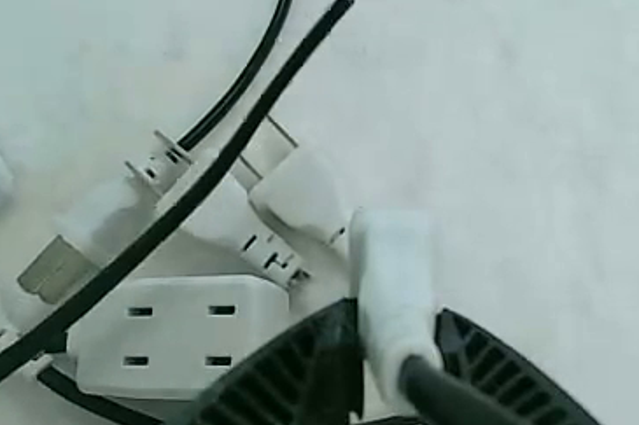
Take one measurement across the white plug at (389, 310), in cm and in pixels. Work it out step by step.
Actual size ≈ 1.2 cm
Edges: (360, 313), (437, 307)
Size in the image = sqrt((437 - 360)^2 + (313 - 307)^2) = 77 px
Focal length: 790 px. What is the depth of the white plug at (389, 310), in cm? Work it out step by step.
Distance = focal length * actual size / size in the image = 790 * 1.2 / 77 = 12.3 cm
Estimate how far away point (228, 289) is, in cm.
18.6
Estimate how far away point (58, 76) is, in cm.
23.3
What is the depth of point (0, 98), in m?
0.234
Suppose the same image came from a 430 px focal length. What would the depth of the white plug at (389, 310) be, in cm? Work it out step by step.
Distance = focal length * actual size / size in the image = 430 * 1.2 / 77 = 6.7 cm
